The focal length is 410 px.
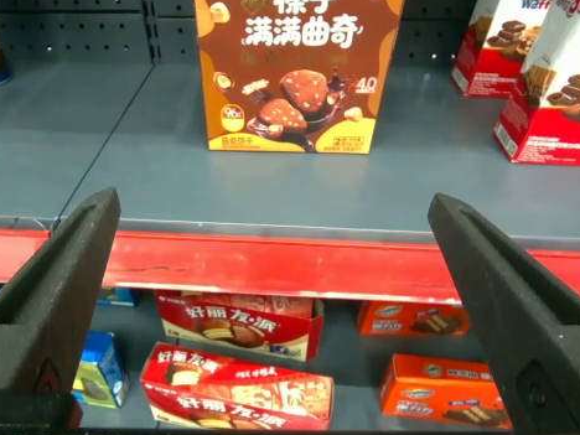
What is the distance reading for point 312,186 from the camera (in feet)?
1.031

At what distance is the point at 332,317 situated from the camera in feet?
2.415

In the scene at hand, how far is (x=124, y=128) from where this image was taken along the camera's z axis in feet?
1.221

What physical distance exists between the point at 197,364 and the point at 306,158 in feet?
1.100

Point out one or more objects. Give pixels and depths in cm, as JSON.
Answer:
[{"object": "brown box", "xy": [288, 67], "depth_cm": 29.6}]

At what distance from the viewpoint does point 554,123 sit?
326mm

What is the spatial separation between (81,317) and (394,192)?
260 millimetres

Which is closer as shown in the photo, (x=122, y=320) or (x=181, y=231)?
(x=181, y=231)

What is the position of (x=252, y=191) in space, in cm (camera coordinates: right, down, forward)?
(-2.9, -2.0, 30.7)

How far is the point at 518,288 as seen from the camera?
0.093m

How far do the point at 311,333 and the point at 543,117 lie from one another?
0.422 metres

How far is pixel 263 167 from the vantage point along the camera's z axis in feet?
1.085

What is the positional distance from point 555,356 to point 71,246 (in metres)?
0.105

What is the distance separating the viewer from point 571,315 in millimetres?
88

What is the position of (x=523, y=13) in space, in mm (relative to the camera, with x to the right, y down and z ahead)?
(213, -188, 390)

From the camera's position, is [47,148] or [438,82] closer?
[47,148]

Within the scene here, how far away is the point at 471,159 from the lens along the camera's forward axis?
1.164 feet

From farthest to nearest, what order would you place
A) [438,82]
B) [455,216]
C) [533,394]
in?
[438,82], [455,216], [533,394]
